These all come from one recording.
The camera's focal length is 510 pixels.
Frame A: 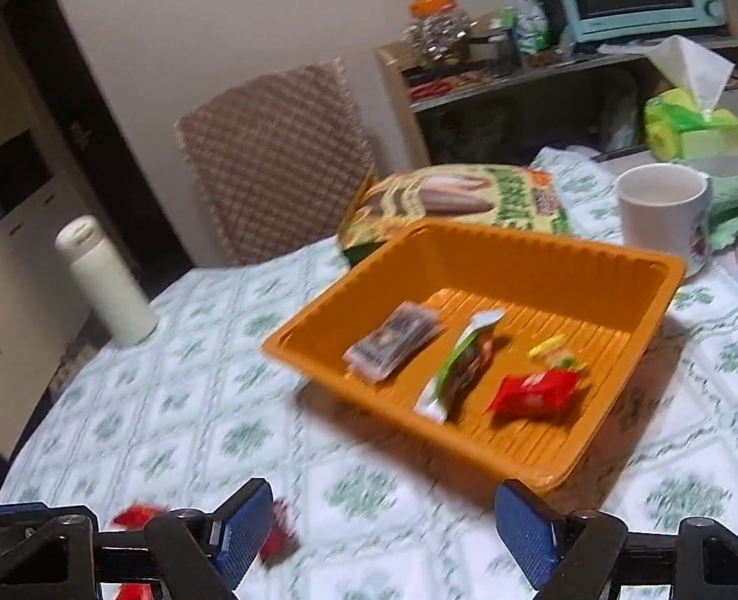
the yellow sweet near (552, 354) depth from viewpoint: 375 millimeters
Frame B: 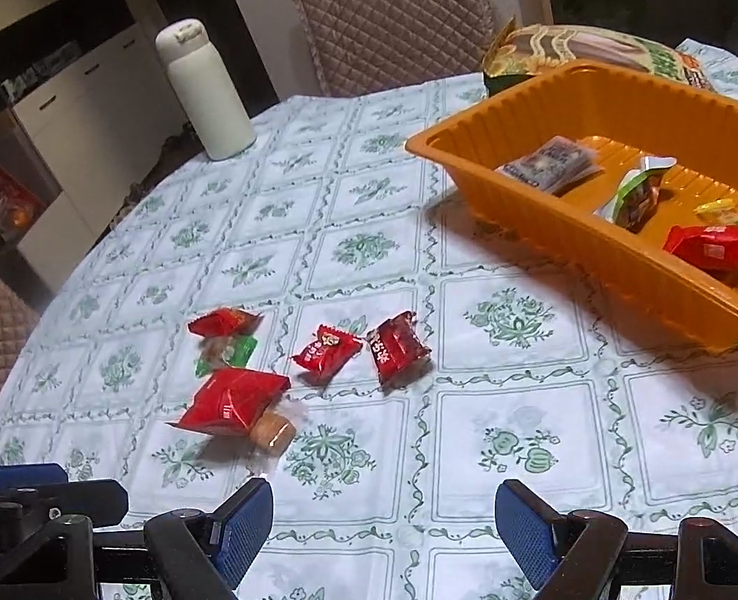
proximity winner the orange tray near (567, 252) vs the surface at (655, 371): the surface at (655, 371)
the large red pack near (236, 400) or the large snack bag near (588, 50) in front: the large red pack
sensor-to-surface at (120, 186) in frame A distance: 3005 millimeters
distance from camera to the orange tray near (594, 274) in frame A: 382 millimeters
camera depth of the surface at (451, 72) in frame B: 1124 millimeters
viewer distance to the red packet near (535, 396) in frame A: 329 millimeters
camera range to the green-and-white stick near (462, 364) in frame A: 379 millimeters
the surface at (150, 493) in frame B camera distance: 288 millimeters
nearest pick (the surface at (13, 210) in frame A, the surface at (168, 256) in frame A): the surface at (13, 210) in frame A
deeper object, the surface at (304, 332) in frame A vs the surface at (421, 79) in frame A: the surface at (421, 79) in frame A
